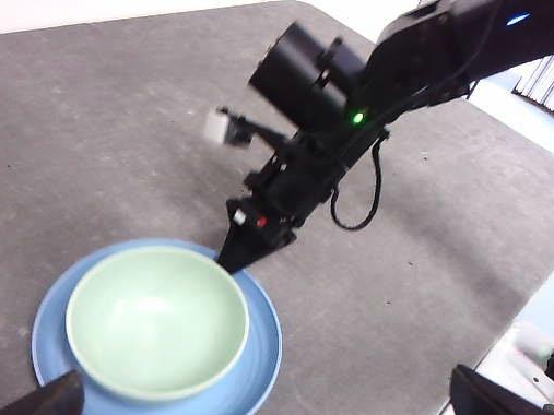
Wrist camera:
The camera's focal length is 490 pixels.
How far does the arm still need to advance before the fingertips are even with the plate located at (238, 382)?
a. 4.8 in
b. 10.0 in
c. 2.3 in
b.
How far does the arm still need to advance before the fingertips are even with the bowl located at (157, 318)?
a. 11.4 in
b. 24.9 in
a.
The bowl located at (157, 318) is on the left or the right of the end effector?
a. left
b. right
a.
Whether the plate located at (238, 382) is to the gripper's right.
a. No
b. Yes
a.
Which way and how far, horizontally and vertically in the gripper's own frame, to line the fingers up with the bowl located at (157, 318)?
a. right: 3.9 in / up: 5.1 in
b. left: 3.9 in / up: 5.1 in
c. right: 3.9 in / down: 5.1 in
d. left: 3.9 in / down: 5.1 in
d.
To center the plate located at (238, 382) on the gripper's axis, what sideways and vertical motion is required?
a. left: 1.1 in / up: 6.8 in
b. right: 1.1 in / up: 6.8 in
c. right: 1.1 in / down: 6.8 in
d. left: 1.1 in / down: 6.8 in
d.
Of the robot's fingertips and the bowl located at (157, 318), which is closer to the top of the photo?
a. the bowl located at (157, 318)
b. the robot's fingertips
a.
